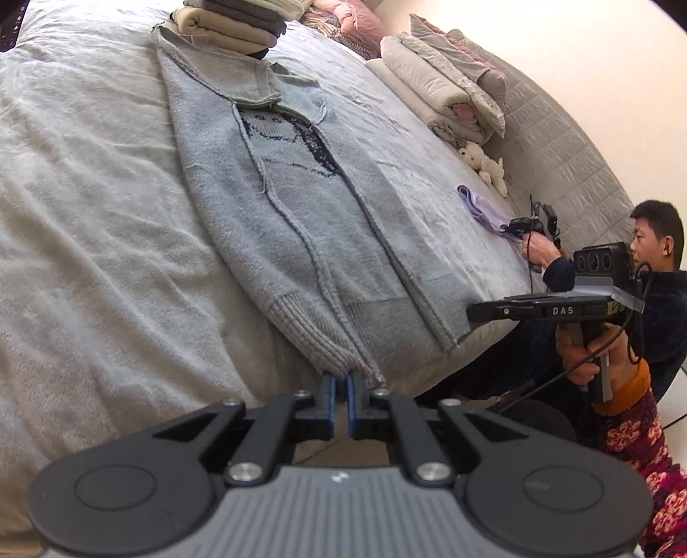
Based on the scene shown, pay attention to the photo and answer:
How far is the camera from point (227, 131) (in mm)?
255

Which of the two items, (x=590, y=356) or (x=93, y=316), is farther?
(x=590, y=356)

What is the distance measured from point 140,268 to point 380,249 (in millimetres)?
216

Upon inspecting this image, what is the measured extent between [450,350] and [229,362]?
9.14 inches

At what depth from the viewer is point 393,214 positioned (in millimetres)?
365

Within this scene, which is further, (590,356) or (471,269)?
(471,269)

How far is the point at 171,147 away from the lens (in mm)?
205

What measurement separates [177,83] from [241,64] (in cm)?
17.0

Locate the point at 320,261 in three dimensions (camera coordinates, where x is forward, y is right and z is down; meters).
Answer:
(0.222, -0.013, -0.028)

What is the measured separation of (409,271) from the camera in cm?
29.2

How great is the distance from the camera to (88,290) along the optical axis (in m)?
0.112

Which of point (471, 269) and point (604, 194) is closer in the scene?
point (471, 269)

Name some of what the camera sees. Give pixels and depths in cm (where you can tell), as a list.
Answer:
- seated person [656,265]
- plush toy [482,165]: 126.2 cm
- grey knit sweater [309,223]

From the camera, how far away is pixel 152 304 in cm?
13.7

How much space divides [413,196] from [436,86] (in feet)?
3.479

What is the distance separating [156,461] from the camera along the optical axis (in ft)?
0.179

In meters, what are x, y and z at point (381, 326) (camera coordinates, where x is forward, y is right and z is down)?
(0.239, 0.032, 0.019)

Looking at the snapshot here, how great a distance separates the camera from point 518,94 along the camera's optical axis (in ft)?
4.419
